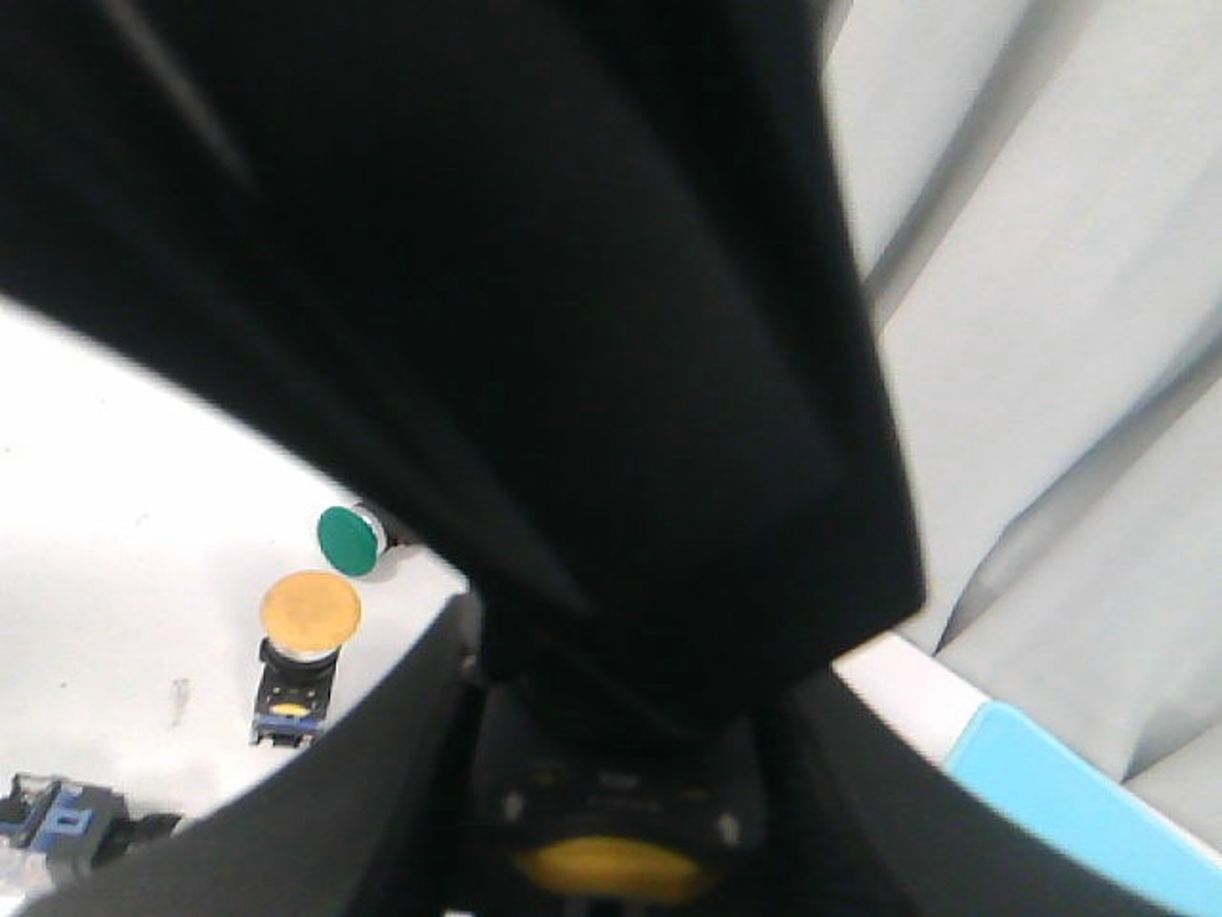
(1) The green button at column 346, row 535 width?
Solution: 4 centimeters
